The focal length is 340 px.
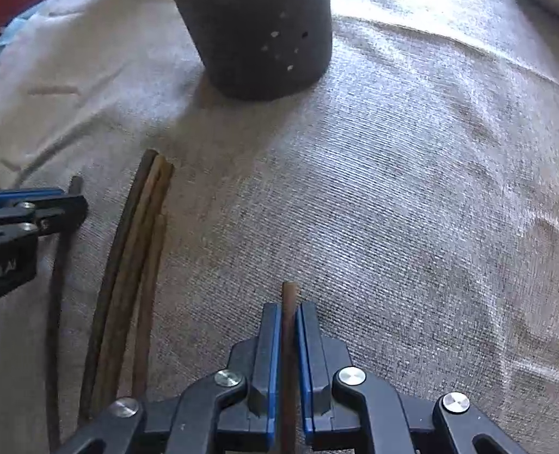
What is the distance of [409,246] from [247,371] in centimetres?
8.6

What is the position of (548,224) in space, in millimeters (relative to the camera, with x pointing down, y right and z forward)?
(-1, 131, 124)

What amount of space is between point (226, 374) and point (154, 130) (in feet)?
0.473

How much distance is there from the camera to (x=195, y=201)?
15.5 centimetres

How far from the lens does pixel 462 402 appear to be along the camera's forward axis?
6.5cm

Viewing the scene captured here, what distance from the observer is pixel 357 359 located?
0.397 feet

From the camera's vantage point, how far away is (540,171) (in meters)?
0.133

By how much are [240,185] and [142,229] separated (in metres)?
0.052

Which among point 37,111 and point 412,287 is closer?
point 412,287

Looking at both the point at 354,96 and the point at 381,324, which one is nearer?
the point at 381,324

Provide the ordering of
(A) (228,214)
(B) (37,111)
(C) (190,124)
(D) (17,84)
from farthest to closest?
(D) (17,84) > (B) (37,111) > (C) (190,124) > (A) (228,214)

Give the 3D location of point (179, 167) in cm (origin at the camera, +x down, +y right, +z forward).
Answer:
(-3.0, -5.1, 16.3)

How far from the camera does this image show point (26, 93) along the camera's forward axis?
0.222m

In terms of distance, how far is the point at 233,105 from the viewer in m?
0.172

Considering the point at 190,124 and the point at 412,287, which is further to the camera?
the point at 190,124

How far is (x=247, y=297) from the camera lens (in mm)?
136

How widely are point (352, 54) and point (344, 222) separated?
107 mm

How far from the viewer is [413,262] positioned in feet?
0.429

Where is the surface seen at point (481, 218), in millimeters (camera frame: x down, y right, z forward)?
(-4, 91, 132)

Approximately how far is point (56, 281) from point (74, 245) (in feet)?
0.076

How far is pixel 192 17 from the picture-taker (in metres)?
0.125

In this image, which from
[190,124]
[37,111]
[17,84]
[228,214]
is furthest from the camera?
[17,84]

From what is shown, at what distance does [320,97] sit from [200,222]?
0.089m
